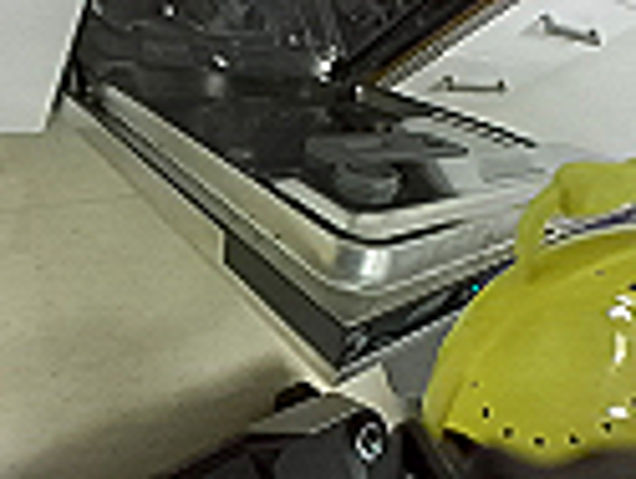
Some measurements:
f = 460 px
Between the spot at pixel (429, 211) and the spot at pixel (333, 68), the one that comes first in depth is the spot at pixel (429, 211).
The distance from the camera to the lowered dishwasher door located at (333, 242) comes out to 0.316 meters.
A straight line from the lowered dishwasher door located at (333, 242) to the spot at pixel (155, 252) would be 0.701 meters long.
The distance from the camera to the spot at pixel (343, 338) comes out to 0.292 meters.
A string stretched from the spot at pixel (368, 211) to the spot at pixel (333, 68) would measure 0.739 meters.
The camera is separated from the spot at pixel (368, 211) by 0.334 meters.
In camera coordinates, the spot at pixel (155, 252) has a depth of 0.932 meters.
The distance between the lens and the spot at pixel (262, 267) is 0.347 meters.
